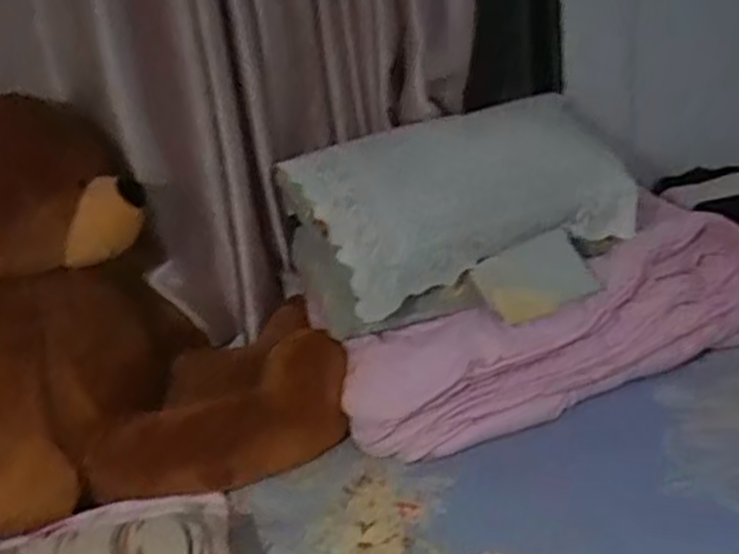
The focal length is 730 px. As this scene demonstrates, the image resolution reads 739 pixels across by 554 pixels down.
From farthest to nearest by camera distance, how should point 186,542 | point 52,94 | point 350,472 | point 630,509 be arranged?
point 52,94 > point 350,472 > point 630,509 > point 186,542

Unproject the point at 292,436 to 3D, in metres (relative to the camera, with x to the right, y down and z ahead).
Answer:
(-0.135, 0.280, 1.272)

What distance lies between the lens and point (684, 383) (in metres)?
1.346

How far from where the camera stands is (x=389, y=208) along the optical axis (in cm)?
126.6

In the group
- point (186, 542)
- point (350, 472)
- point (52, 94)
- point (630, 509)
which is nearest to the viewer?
point (186, 542)

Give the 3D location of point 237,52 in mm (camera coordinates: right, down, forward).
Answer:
(-249, -423, 1374)

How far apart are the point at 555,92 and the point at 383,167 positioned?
21.14 inches

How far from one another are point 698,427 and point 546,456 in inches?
10.33

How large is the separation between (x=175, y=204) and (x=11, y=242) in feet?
1.073

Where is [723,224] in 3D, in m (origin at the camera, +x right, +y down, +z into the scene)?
(0.682, -0.102, 1.391)

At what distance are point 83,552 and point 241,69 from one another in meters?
0.889

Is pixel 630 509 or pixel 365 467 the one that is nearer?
pixel 630 509

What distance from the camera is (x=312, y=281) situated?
155.7cm

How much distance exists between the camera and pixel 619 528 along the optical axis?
1.082 metres

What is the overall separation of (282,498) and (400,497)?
0.648ft

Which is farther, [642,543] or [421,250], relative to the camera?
[421,250]

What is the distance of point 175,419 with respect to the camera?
49.29 inches

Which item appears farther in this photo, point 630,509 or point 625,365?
point 625,365

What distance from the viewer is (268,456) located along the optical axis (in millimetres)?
1270

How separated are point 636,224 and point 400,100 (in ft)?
1.749

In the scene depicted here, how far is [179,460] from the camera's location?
125.4cm

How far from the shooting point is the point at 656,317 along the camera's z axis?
4.406 ft

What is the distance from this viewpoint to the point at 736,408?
1267 millimetres
